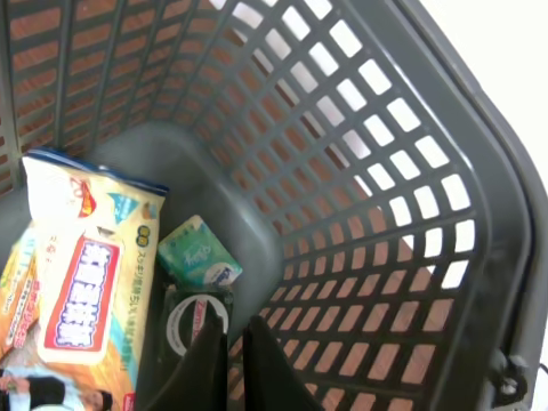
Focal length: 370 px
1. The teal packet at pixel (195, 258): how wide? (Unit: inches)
2.2 inches
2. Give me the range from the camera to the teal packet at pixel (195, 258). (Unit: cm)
35.5 centimeters
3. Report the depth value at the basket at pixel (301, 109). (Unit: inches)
12.8 inches
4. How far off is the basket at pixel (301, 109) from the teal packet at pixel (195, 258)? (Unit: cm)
16.8 centimeters
